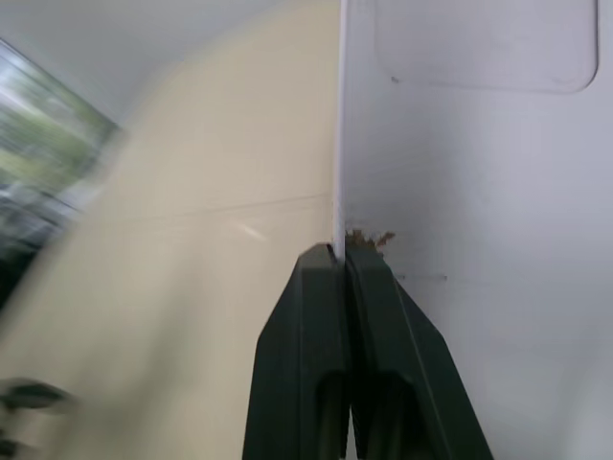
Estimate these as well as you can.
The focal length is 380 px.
Query: Not the pixel distance, the real one: how far is pixel (281, 204) from pixel (364, 307), in cm? Roughly is fine.
Result: 27
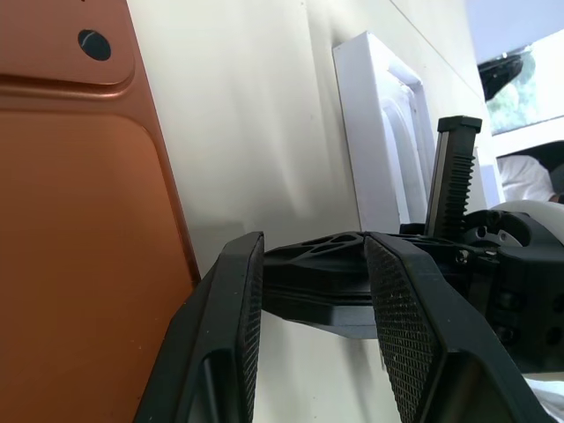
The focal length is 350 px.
Query: Not the pixel distance, the real one: how far is pixel (445, 234) from pixel (40, 92), in cm? Roughly is fine.
Result: 15
